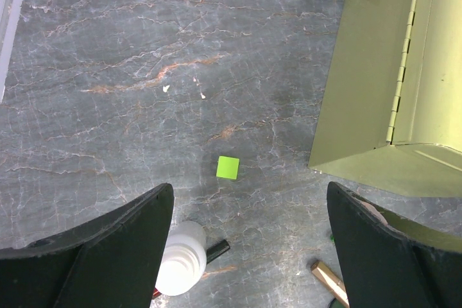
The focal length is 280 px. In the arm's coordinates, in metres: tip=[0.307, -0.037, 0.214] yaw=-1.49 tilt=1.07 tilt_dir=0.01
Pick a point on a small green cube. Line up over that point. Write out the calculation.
Small green cube: at (228, 163)
Going straight down, the gripper lands at: (227, 199)
Offset right in the image ≈ -0.001 m
Offset up in the image ≈ 0.042 m
Image right, in the arm's axes = (cos(yaw), sin(yaw)) = (cos(-1.49), sin(-1.49)) = (0.081, -0.997)
Image up, in the arm's axes = (-sin(yaw), cos(yaw)) = (0.997, 0.081)
Move = offset right * image right + offset up * image up = -0.001 * (0.081, -0.997) + 0.042 * (0.997, 0.081) = (0.042, 0.004) m
Target = tip + move = (0.307, -0.037) + (0.042, 0.004) = (0.349, -0.033) m
Distance to move = sqrt(0.042^2 + 0.004^2) = 0.042 m
Already lined up (within 0.02 m)? 0.042 >= 0.02, so no
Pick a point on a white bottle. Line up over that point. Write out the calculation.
White bottle: at (183, 265)
Going straight down, the gripper lands at: (227, 199)
Offset right in the image ≈ -0.038 m
Offset up in the image ≈ -0.049 m
Image right, in the arm's axes = (cos(yaw), sin(yaw)) = (cos(-1.49), sin(-1.49)) = (0.081, -0.997)
Image up, in the arm's axes = (-sin(yaw), cos(yaw)) = (0.997, 0.081)
Move = offset right * image right + offset up * image up = -0.038 * (0.081, -0.997) + (-0.049) * (0.997, 0.081) = (-0.052, 0.034) m
Target = tip + move = (0.307, -0.037) + (-0.052, 0.034) = (0.255, -0.003) m
Distance to move = sqrt((-0.052)^2 + 0.034^2) = 0.062 m
Already lined up (within 0.02 m)? 0.062 >= 0.02, so no
